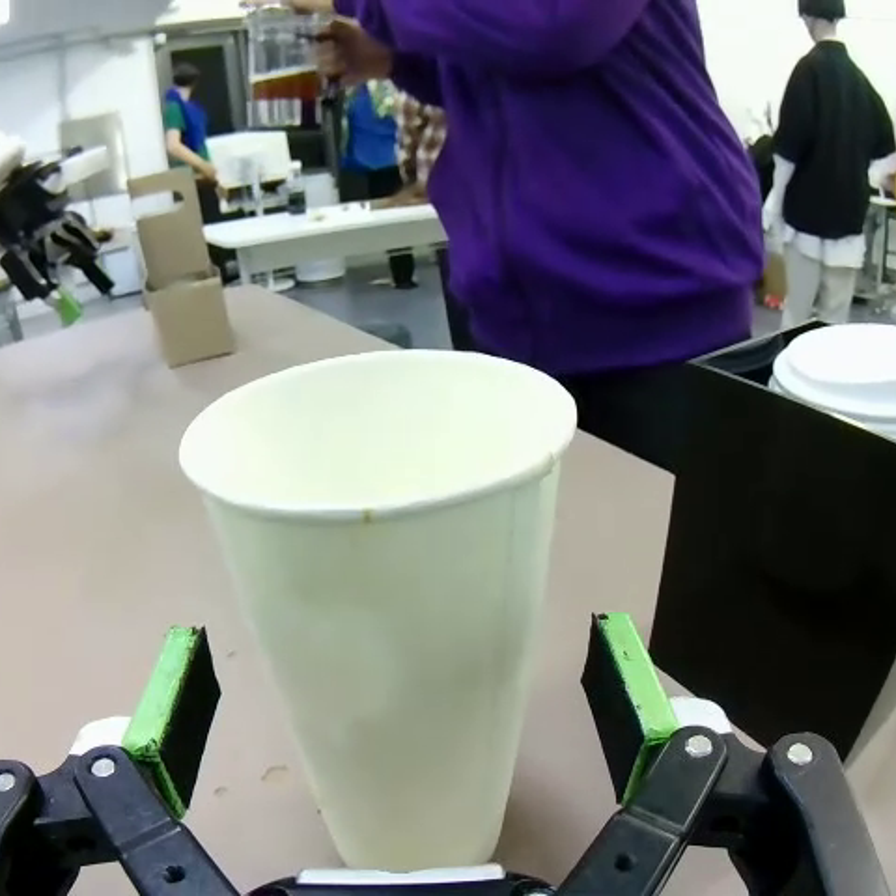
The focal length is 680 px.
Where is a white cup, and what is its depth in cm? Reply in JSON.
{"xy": [357, 452], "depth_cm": 19.6}
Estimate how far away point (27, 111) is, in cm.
535.7
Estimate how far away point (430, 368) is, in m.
0.186
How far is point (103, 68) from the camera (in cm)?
553.2
